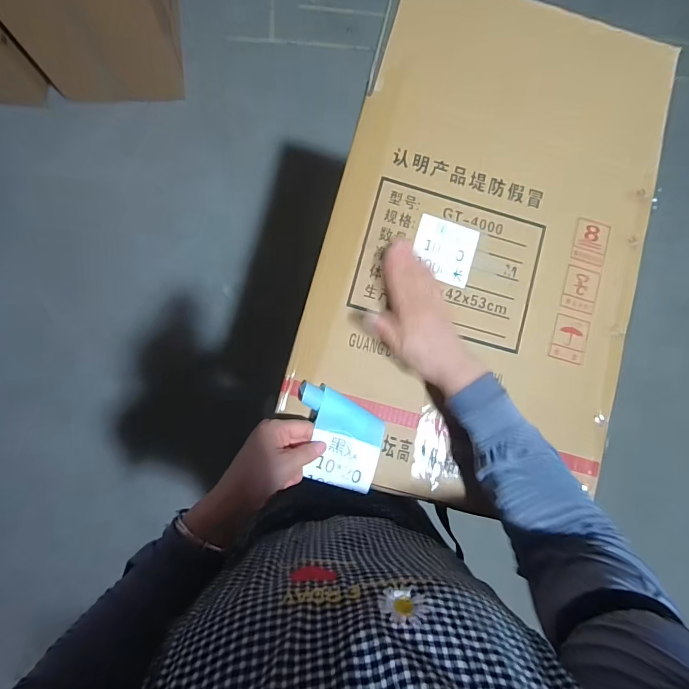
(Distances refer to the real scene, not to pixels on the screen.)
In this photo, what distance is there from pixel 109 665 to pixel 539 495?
0.42m

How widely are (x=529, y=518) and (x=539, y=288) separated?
0.29 meters

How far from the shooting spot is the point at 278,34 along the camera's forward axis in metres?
1.57

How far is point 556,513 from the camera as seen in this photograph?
0.39 metres

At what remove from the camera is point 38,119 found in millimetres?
1552

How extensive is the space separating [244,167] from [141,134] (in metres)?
0.41

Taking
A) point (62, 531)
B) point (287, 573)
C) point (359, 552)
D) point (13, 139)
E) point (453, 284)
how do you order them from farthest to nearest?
point (62, 531) → point (13, 139) → point (453, 284) → point (359, 552) → point (287, 573)

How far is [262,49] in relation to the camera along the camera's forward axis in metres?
1.54

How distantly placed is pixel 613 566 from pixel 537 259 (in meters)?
0.36

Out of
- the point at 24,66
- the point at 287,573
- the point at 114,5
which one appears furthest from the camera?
the point at 24,66

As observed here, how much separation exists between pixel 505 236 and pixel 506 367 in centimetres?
17.7

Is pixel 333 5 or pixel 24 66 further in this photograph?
pixel 333 5

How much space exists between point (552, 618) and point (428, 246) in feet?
1.36

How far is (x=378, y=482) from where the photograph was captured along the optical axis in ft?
1.59

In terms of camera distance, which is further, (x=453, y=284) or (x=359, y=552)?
(x=453, y=284)

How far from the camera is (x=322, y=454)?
46.0 cm

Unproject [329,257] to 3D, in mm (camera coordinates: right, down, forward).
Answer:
(-19, -112, 511)

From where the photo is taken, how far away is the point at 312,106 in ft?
5.21

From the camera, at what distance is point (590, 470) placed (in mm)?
513

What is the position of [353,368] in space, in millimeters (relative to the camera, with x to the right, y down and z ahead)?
(11, 30, 498)

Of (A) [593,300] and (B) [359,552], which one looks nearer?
(B) [359,552]

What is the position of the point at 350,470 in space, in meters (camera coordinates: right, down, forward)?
(0.007, 0.144, 0.455)

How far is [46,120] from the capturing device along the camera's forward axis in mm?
1552
